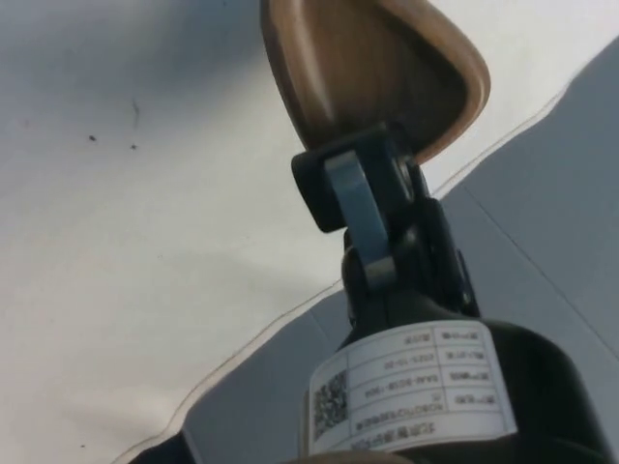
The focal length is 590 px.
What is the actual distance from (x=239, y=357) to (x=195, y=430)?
0.813 meters

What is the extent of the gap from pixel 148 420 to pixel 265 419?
0.666 metres

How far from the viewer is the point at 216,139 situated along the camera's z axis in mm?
310

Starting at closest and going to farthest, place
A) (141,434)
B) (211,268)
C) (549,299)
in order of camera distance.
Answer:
(211,268) → (141,434) → (549,299)

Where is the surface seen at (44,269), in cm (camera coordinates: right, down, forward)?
(-14.4, 1.4, 32.0)

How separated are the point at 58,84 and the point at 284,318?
1.076 feet

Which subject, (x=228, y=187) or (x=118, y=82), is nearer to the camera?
(x=118, y=82)

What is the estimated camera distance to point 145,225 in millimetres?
334

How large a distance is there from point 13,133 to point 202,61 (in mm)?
86

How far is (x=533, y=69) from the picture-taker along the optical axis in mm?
416

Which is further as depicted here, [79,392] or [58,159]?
[79,392]

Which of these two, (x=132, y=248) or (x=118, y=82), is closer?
(x=118, y=82)

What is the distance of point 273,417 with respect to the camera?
1.176 metres

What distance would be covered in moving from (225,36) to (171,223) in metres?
0.123

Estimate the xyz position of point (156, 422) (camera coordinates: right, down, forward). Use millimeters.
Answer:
(-148, 172, 564)

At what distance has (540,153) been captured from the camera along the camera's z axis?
0.981 metres

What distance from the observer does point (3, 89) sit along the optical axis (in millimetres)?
230

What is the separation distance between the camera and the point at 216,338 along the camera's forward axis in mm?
491

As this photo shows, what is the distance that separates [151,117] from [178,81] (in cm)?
2.2

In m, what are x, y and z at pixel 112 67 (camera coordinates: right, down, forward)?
(-0.083, -0.073, 0.247)

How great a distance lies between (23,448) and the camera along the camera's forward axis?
461mm

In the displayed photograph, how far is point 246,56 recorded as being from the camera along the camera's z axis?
0.279 metres

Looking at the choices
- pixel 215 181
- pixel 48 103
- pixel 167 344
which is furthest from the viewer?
pixel 167 344
